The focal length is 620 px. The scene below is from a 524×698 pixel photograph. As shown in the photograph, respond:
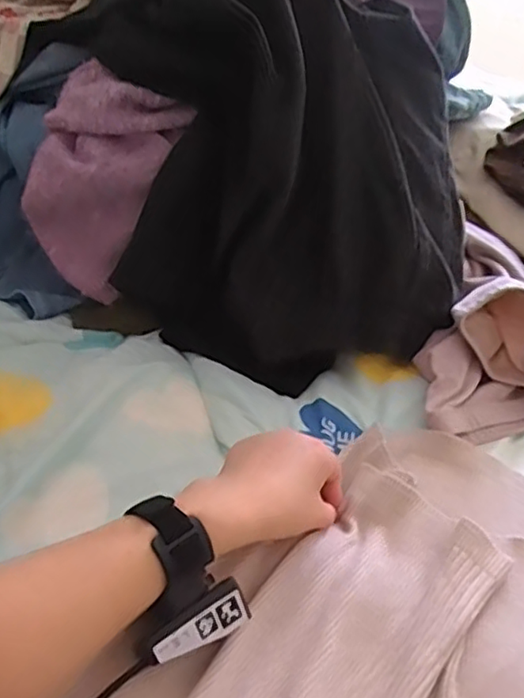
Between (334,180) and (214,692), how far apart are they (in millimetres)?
458

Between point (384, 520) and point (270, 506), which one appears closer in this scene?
point (270, 506)

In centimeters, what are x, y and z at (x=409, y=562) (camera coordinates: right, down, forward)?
(10.8, 15.6, 46.1)

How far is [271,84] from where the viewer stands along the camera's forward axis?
1.887ft

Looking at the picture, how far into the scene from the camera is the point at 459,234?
0.711 meters

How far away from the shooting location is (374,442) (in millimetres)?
555

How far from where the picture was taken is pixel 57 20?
74.5cm

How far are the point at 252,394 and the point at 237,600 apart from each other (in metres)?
0.253

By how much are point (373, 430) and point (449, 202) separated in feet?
0.957

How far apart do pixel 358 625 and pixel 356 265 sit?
340 mm

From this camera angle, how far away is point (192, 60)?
63.0 cm

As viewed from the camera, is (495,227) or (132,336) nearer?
(132,336)

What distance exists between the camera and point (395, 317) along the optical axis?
0.634 m

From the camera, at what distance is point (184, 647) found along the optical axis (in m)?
0.372

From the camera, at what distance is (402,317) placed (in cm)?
63.5

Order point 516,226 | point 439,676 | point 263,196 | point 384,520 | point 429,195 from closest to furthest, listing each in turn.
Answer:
point 439,676, point 384,520, point 263,196, point 429,195, point 516,226

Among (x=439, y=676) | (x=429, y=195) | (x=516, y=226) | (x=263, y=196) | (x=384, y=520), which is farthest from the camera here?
(x=516, y=226)

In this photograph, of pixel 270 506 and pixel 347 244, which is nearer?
pixel 270 506

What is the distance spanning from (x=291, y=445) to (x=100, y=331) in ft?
1.029

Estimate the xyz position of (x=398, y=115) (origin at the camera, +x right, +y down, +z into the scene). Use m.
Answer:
(0.145, -0.248, 0.672)

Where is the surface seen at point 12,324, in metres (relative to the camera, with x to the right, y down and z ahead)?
(-0.274, -0.027, 0.674)

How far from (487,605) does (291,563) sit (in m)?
0.135

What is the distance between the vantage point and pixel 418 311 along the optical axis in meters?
0.639
